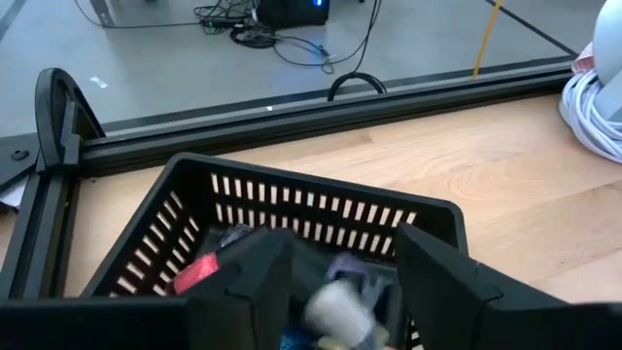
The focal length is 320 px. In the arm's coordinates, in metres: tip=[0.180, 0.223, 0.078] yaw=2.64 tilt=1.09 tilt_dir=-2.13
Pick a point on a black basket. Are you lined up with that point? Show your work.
Black basket: at (321, 208)
Going straight down, the gripper lands at: (324, 293)
Gap right in the picture ≈ -0.002 m
Gap up in the picture ≈ 0.045 m
Picture right, in the arm's axes = (cos(yaw), sin(yaw)) = (cos(2.64), sin(2.64)) = (-0.877, 0.481)
Picture up, in the arm's axes = (-sin(yaw), cos(yaw)) = (-0.481, -0.877)
Move = gap right × picture right + gap up × picture up = -0.002 × (-0.877, 0.481) + 0.045 × (-0.481, -0.877) = (-0.020, -0.040) m
Goal = tip + move = (0.180, 0.223) + (-0.020, -0.040) = (0.160, 0.183) m
Length of the move = √((-0.020)² + (-0.040)²) = 0.045 m
Lined up (within 0.02 m)? 0.045 ≥ 0.02, so no
